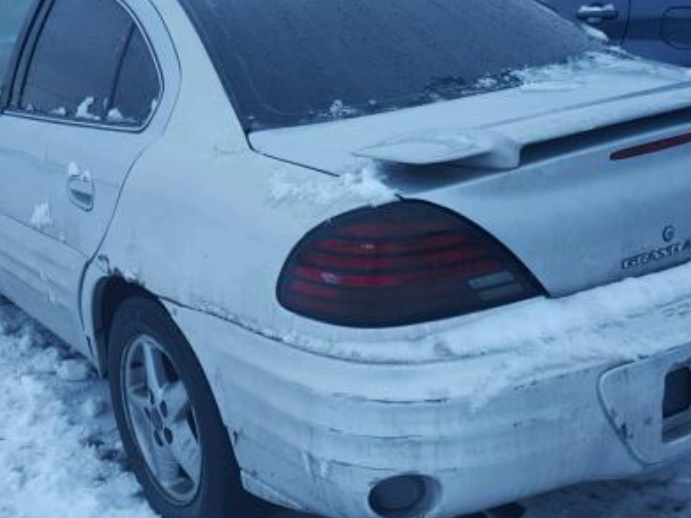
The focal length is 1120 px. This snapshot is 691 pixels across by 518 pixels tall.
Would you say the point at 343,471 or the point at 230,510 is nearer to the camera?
the point at 343,471

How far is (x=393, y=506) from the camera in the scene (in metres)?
2.46

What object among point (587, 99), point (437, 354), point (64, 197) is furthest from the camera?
point (64, 197)

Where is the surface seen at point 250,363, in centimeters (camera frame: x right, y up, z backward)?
(-22, -24, -255)

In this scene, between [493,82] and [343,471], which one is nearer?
[343,471]

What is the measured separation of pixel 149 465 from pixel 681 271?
1598 millimetres

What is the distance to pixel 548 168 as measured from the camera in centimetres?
245

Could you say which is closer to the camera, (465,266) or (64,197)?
(465,266)

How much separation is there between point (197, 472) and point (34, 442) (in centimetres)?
91

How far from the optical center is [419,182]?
7.98 ft

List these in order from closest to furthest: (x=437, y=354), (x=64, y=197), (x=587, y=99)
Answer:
(x=437, y=354)
(x=587, y=99)
(x=64, y=197)

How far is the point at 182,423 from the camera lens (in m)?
3.07

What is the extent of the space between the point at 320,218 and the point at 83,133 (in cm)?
119

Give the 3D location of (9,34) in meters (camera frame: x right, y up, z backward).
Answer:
(-1.24, 0.83, -4.12)

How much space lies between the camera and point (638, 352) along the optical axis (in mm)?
2468

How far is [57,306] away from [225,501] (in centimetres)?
105

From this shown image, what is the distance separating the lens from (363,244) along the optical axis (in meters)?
2.38

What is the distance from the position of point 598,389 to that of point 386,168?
0.67 metres

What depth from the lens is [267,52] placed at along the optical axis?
304 centimetres

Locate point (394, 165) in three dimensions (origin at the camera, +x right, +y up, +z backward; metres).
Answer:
(0.11, 0.21, -2.48)

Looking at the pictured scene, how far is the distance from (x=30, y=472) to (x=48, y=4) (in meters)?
1.55

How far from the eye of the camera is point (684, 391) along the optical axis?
2.64m

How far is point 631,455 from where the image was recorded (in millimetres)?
2546
